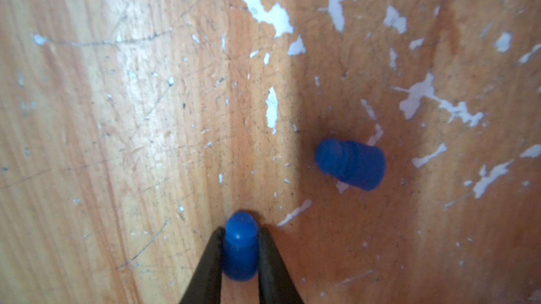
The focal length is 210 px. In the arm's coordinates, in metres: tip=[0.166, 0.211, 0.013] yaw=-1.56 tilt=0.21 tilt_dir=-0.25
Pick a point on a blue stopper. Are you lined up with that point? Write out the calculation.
Blue stopper: at (351, 160)
Spot straight below the gripper: (242, 240)
Gap right in the picture ≈ 0.037 m
Gap up in the picture ≈ 0.043 m
Picture right, in the arm's axes = (cos(yaw), sin(yaw)) = (cos(-1.56), sin(-1.56)) = (0.011, -1.000)
Picture up, in the arm's axes = (-sin(yaw), cos(yaw)) = (1.000, 0.011)
Move = gap right · picture right + gap up · picture up = 0.037 · (0.011, -1.000) + 0.043 · (1.000, 0.011) = (0.043, -0.037) m
Target = tip + move = (0.166, 0.211) + (0.043, -0.037) = (0.209, 0.174) m
Distance to move = √(0.043² + (-0.037)²) = 0.057 m
Lined up (within 0.02 m)? 0.057 ≥ 0.02, so no
